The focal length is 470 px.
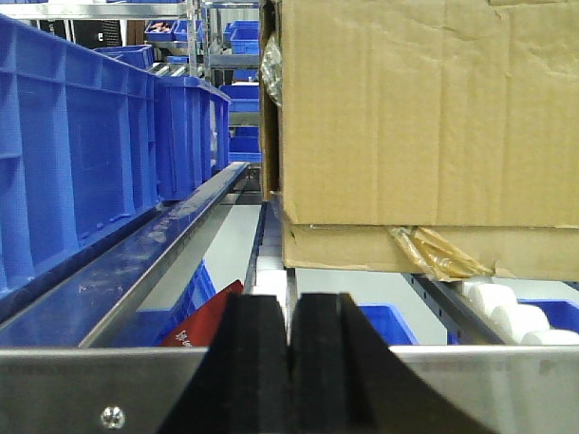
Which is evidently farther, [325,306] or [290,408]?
[325,306]

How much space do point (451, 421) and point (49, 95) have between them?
0.330m

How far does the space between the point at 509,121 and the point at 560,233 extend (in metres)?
0.081

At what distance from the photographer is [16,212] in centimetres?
28.3

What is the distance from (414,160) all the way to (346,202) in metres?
0.053

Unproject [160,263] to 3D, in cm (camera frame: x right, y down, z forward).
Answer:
(-8.3, 3.0, 30.6)

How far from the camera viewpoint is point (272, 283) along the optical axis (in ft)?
1.067

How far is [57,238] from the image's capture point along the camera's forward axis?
0.336 meters

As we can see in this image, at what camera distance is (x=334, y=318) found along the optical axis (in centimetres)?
10.5

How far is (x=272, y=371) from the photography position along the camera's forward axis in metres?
0.085

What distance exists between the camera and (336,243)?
0.336 meters

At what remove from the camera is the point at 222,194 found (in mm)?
600

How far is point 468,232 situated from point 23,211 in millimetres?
283

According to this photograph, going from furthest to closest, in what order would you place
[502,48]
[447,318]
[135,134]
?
[135,134], [447,318], [502,48]

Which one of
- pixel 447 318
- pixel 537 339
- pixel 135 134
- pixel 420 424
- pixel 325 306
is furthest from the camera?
pixel 135 134

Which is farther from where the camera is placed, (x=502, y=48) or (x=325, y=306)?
(x=502, y=48)

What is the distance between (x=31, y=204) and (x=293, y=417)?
28.5cm

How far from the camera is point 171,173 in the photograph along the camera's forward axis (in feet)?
2.030

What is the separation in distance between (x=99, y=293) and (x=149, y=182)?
0.329 meters

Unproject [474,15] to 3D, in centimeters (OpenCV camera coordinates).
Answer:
(11.5, -12.6, 29.2)

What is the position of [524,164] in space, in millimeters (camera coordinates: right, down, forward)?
(151, -34, 305)

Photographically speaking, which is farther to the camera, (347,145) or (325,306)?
(347,145)

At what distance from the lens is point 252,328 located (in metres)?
0.099
